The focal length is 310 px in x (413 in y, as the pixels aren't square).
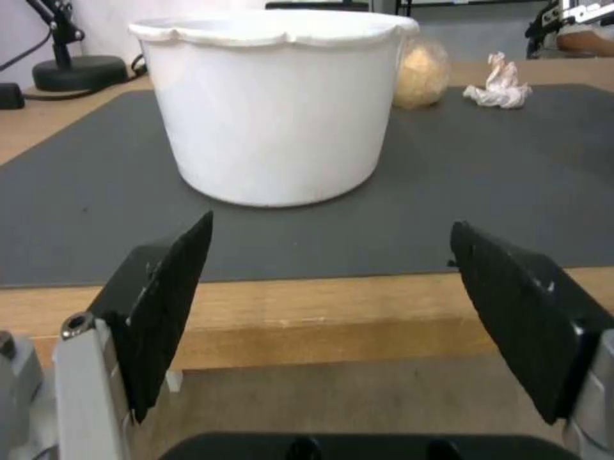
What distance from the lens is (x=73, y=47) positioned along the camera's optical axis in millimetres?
706

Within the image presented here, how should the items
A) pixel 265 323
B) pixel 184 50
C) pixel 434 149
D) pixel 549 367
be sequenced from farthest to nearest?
pixel 434 149 > pixel 184 50 > pixel 265 323 > pixel 549 367

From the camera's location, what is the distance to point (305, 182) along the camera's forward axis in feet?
0.72

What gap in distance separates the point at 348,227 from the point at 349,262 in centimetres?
3.1

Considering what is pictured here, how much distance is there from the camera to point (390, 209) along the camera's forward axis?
232 mm

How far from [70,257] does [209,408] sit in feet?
2.99

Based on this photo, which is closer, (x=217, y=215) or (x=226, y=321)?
(x=226, y=321)

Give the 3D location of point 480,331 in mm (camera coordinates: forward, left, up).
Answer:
(164, -93, -39)

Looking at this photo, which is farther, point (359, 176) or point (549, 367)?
point (359, 176)

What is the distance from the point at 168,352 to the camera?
9.4cm

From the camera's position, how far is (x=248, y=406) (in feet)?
3.27

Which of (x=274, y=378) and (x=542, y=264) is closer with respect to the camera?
(x=542, y=264)

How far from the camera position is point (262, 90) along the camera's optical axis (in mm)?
183

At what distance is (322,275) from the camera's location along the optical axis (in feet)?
0.59

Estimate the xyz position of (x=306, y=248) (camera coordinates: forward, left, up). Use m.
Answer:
(0.198, 0.000, -0.007)

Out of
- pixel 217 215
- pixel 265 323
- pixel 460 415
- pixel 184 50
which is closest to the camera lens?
pixel 265 323

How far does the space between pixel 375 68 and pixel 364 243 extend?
0.280ft

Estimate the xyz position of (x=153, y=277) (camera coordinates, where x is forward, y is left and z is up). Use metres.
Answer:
(0.086, 0.042, -0.009)

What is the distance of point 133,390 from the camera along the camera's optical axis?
0.08 meters

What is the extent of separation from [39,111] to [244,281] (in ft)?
1.43

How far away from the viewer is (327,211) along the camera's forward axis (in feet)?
0.75

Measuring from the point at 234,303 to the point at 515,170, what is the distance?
264mm

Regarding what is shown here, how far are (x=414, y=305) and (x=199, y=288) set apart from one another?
0.12 m
